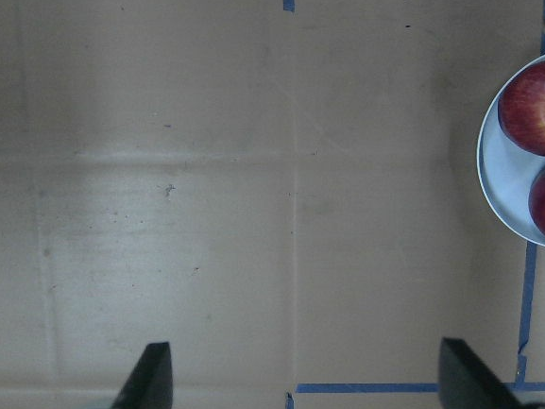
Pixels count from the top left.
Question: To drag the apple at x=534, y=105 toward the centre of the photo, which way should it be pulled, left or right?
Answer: Left.

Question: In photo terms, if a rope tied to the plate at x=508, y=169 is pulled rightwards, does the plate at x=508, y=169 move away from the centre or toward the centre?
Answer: Away from the centre.

